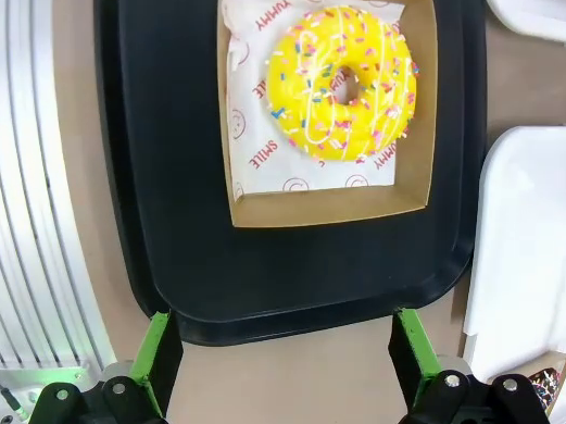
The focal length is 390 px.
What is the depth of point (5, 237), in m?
0.332
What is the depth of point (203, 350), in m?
0.279
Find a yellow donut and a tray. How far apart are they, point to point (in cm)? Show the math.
Yellow donut: pixel (334, 38), depth ≈ 20.2 cm
Tray: pixel (237, 285), depth ≈ 27.2 cm
Offset across the image ≈ 16.3 cm
Depth offset = 27.2 - 20.2 = 7.0 cm
Distance = √(offset across the image² + depth offset²) = √(16.3² + 7.0²) = 17.7 cm
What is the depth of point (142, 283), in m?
0.246
